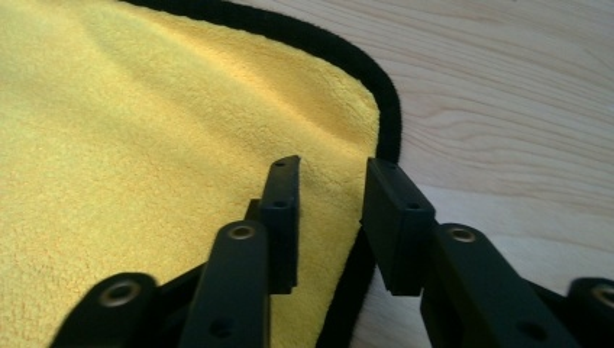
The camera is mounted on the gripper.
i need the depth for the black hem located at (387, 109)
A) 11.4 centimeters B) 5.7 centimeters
A)

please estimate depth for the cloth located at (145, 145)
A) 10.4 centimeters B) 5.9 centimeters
A)

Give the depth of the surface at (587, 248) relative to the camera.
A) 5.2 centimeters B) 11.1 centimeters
B)

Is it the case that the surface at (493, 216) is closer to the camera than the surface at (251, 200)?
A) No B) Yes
A)

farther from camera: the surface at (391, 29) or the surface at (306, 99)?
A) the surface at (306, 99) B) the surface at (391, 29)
B)

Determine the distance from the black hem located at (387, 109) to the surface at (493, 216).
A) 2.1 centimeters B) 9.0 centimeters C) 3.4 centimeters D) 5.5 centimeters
D)

